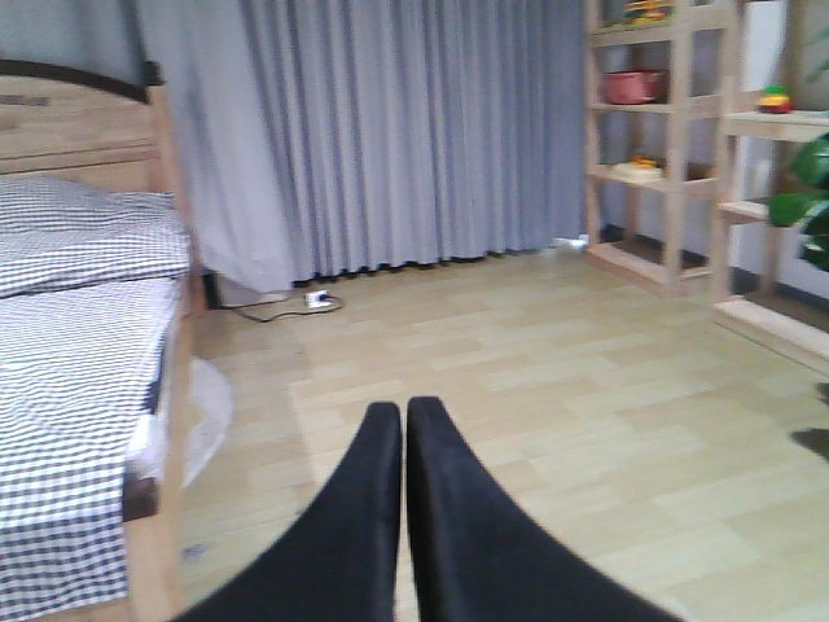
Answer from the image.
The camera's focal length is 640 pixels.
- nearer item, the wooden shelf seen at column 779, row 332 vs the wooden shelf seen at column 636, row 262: the wooden shelf seen at column 779, row 332
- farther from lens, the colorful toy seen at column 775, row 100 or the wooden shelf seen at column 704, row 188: the wooden shelf
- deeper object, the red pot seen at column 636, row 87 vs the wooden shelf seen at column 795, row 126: the red pot
